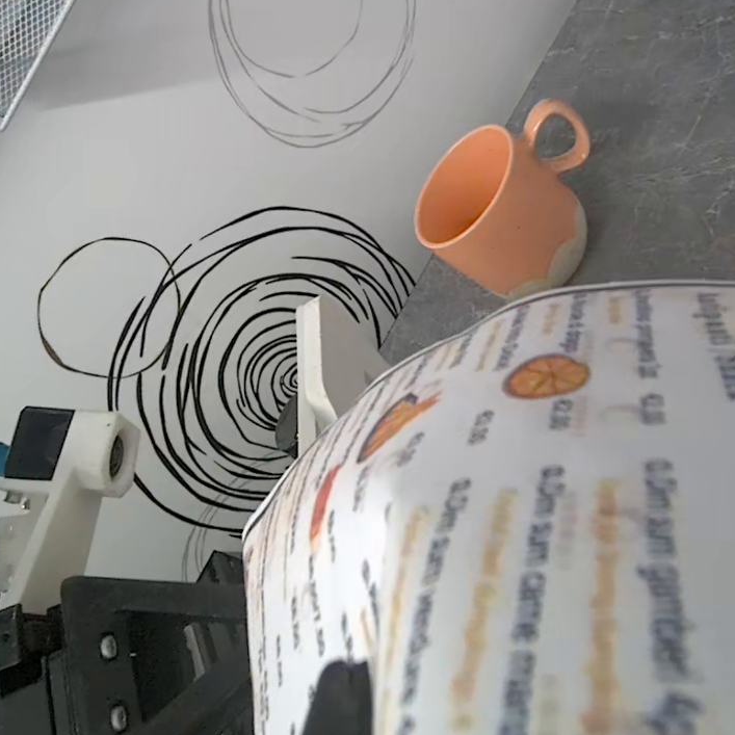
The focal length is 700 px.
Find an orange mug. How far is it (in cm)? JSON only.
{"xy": [503, 226], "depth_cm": 44.3}
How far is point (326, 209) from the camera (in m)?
0.661
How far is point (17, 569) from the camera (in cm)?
27.5
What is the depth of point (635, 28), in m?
0.554
